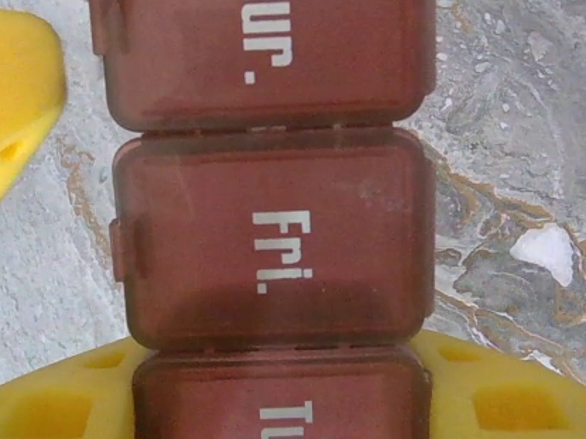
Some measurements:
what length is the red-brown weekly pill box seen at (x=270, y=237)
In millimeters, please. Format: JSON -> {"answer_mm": 40}
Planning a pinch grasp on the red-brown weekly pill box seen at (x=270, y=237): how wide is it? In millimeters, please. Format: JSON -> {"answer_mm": 27}
